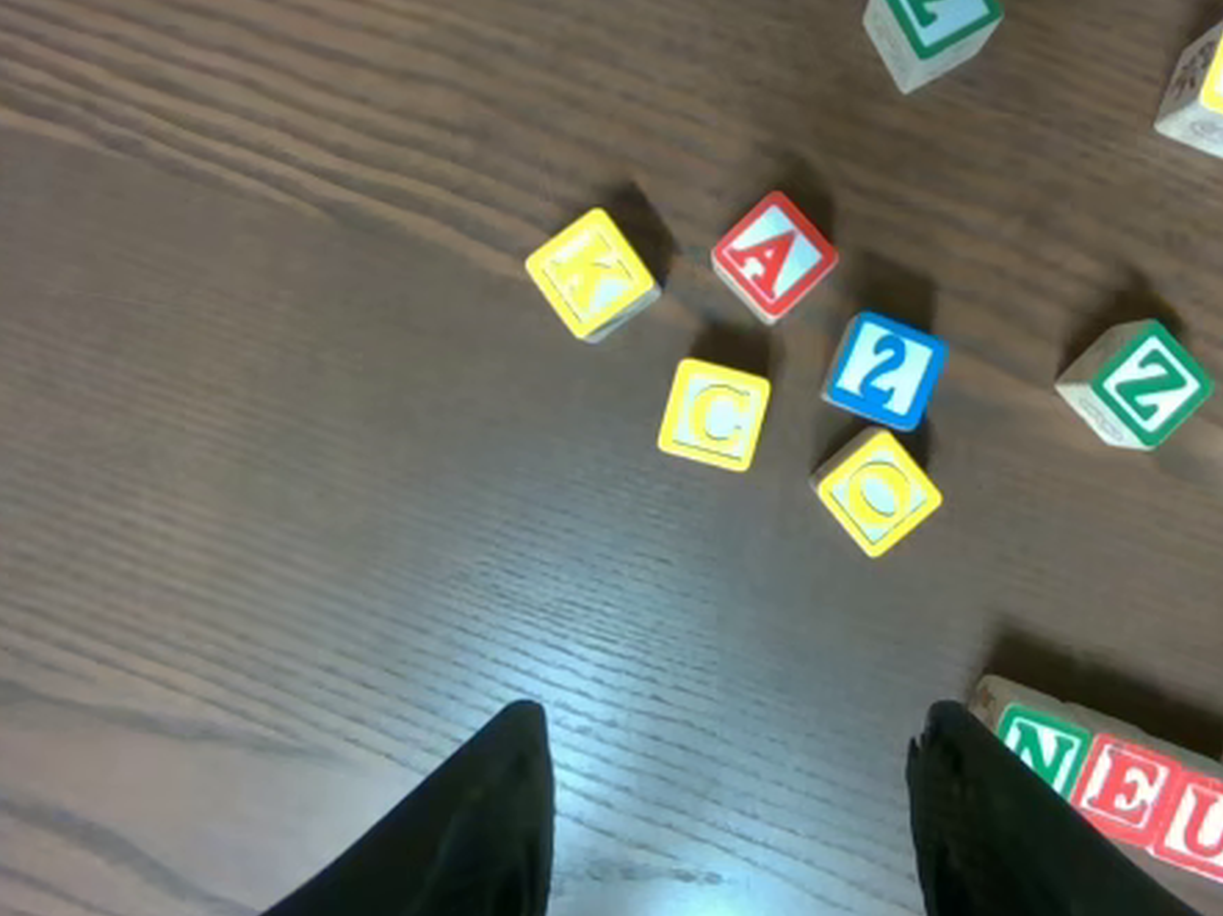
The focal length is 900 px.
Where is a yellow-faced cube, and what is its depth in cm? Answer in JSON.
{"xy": [878, 493], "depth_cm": 28.0}
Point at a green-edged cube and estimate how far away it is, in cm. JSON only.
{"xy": [1138, 383], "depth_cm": 27.8}
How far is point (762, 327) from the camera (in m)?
0.308
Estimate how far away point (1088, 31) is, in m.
0.303
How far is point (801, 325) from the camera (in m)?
0.308
